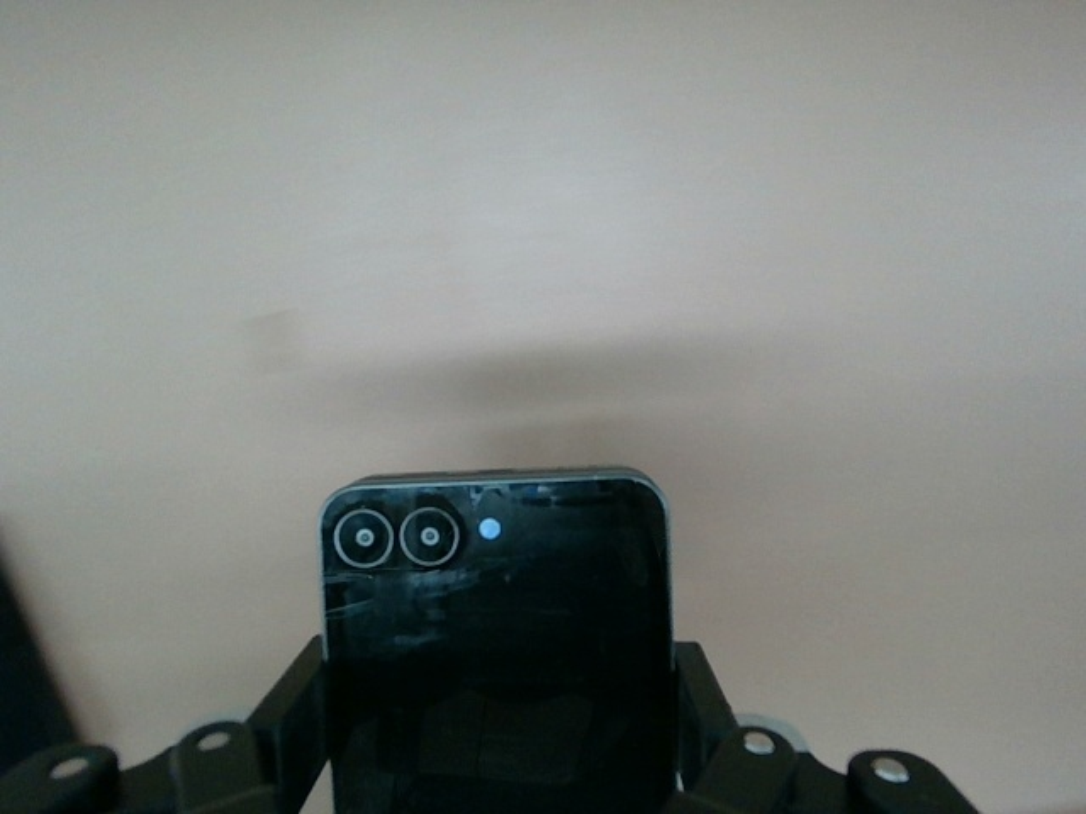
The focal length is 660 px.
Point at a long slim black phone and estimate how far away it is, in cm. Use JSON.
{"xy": [499, 660], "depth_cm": 13.2}
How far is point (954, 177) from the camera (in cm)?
31.9
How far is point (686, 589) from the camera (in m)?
0.358
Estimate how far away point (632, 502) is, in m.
0.131
